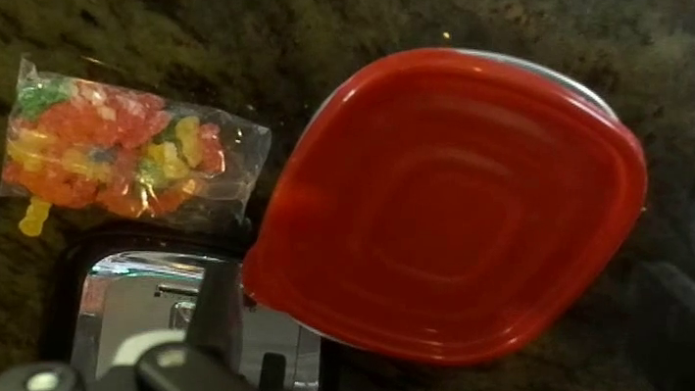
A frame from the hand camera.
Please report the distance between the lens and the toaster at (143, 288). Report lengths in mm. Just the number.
375
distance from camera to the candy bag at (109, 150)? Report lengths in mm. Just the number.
376
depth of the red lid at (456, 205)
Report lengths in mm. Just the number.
328
